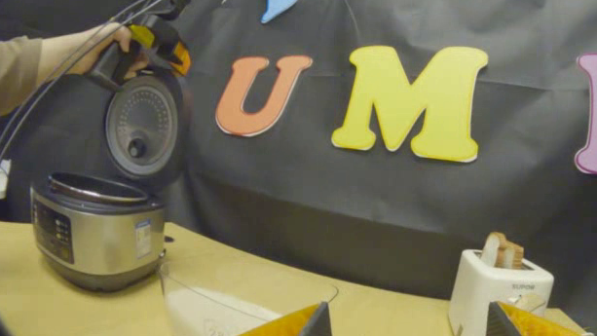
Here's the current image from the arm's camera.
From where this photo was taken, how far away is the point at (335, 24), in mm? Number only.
901
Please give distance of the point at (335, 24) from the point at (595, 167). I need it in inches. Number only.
32.9
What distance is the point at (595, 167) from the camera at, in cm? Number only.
42.4
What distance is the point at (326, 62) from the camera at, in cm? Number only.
87.2
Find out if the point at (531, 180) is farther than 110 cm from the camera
No.
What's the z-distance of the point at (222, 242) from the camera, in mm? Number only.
958
